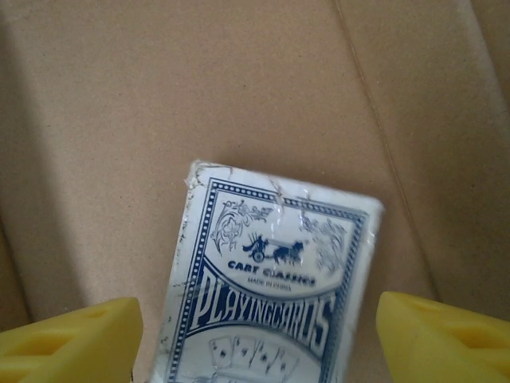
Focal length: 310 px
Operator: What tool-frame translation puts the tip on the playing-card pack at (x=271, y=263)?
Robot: right by 0.4 centimeters; up by 0.8 centimeters; forward by 1.2 centimeters
